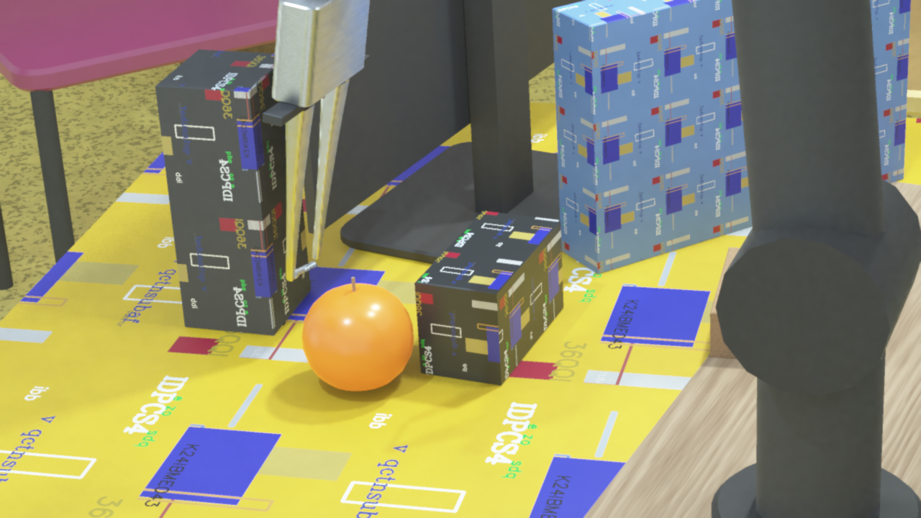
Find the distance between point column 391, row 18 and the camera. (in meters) Somewhere near 1.55 meters.
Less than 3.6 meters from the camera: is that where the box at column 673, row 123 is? yes
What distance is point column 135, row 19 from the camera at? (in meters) It's 2.75 meters away.
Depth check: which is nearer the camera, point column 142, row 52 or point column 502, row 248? That's point column 502, row 248.
